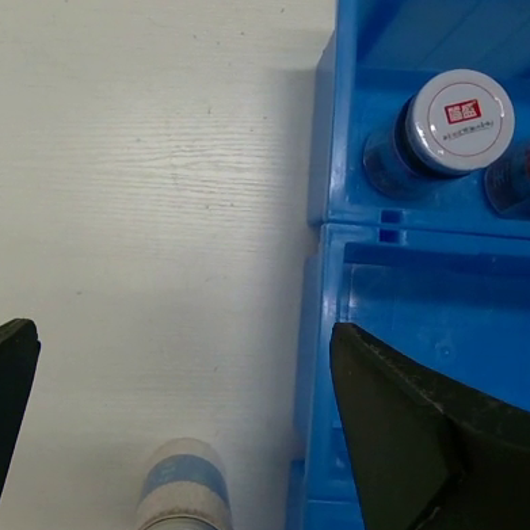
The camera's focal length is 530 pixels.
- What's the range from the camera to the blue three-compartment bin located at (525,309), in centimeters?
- 40.1 centimetres
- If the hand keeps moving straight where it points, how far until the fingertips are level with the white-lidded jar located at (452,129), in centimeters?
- 18.0 centimetres
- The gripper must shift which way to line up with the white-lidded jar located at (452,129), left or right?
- Right
